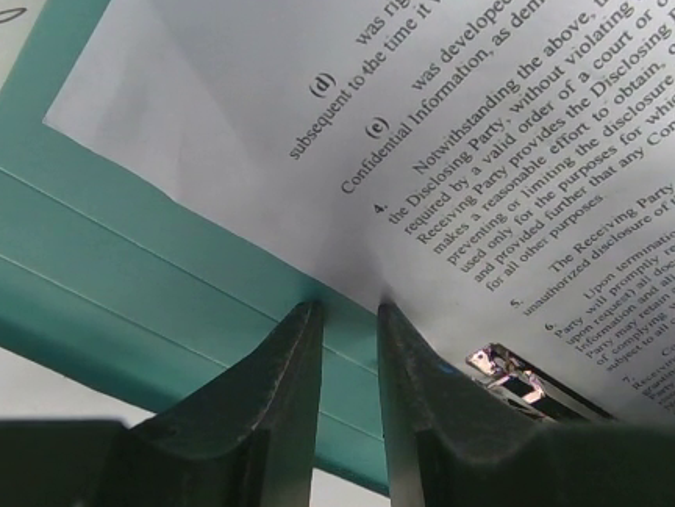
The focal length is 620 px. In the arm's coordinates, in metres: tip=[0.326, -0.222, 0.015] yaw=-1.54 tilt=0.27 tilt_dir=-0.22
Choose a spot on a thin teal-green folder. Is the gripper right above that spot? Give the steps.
Thin teal-green folder: pixel (55, 255)
Going straight down, the gripper lands at: (347, 314)
Error right in the image ≈ -0.065 m
Error up in the image ≈ 0.019 m
Image right, in the arm's axes = (cos(yaw), sin(yaw)) = (cos(-1.54), sin(-1.54)) = (0.031, -1.000)
Image up, in the arm's axes = (-sin(yaw), cos(yaw)) = (1.000, 0.031)
Move = error right * image right + error up * image up = -0.065 * (0.031, -1.000) + 0.019 * (1.000, 0.031) = (0.017, 0.066) m
New position = tip + move = (0.326, -0.222) + (0.017, 0.066) = (0.343, -0.156) m
Distance to move = sqrt(0.017^2 + 0.066^2) = 0.068 m
Lined up (within 0.02 m)? 0.068 >= 0.02, so no
